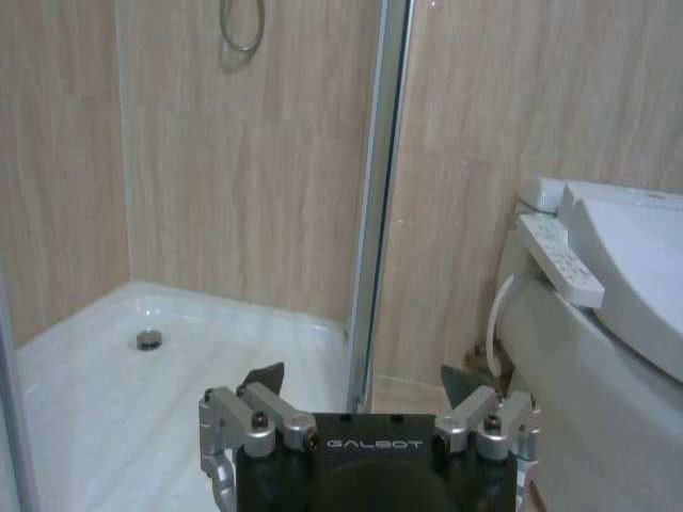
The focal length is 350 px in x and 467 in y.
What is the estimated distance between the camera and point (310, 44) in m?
1.033

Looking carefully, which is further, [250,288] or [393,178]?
[250,288]

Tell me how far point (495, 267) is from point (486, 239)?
77 mm

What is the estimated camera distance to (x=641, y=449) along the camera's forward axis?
22.97 inches

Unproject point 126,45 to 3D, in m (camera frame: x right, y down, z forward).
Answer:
(-0.676, -0.491, 1.067)

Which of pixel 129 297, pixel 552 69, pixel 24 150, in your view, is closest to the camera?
pixel 24 150

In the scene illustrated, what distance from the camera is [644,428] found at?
0.571 metres

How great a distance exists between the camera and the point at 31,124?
2.748ft

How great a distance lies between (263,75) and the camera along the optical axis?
105.9 centimetres

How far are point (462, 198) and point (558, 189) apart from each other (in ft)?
0.896

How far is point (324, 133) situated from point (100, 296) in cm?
80.7

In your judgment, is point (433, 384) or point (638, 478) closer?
point (638, 478)

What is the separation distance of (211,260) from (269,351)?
31.8 cm

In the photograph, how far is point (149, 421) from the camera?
2.705 ft

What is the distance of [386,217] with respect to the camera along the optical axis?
724 millimetres

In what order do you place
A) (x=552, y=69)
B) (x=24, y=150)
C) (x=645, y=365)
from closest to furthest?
(x=645, y=365) → (x=24, y=150) → (x=552, y=69)

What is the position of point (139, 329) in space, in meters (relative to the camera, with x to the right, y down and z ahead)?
(-0.644, 0.164, 1.078)

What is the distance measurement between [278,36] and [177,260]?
64.8 centimetres

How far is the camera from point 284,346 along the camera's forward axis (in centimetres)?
112.1

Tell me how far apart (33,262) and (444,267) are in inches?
44.81

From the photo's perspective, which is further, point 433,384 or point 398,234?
point 433,384

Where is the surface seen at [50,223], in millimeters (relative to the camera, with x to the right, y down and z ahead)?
(-775, -69, 911)

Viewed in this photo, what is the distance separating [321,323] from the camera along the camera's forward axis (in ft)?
3.872
